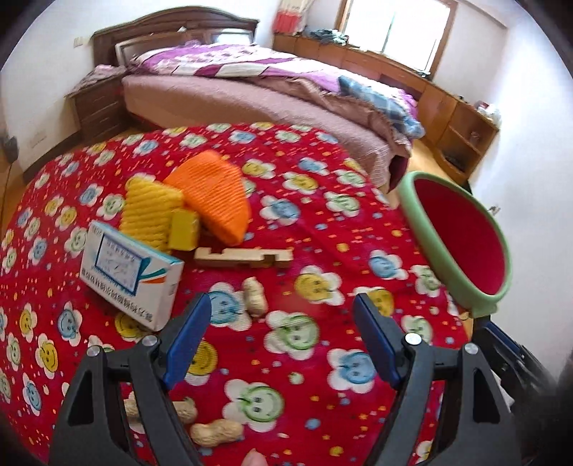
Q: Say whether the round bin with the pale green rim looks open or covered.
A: open
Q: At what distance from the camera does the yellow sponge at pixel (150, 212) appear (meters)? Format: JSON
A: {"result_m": 0.149}
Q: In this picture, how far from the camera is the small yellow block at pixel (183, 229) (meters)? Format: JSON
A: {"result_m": 0.139}
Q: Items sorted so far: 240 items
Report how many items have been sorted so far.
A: 240 items
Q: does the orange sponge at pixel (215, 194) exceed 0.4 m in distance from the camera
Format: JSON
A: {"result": false}
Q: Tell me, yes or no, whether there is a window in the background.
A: yes
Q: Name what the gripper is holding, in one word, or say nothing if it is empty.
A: nothing
